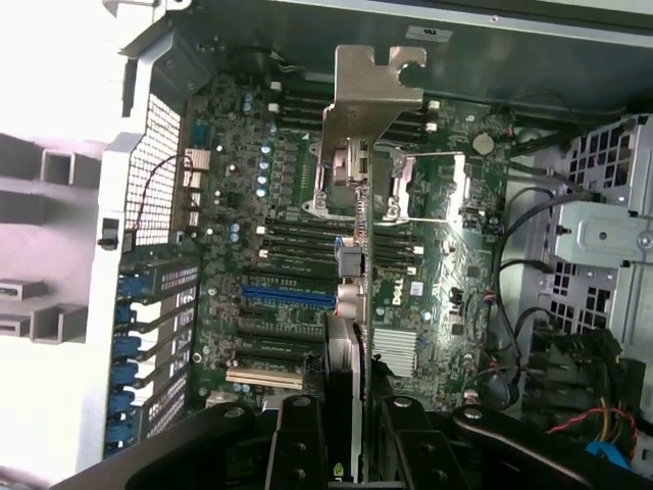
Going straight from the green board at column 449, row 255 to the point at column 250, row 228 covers 19 cm.
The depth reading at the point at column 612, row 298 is 31 cm.
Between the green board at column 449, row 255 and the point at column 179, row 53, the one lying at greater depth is the green board at column 449, row 255.
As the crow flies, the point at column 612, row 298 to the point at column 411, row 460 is 31 cm.
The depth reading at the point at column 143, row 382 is 29 cm.
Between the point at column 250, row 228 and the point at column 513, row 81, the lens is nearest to the point at column 513, row 81.
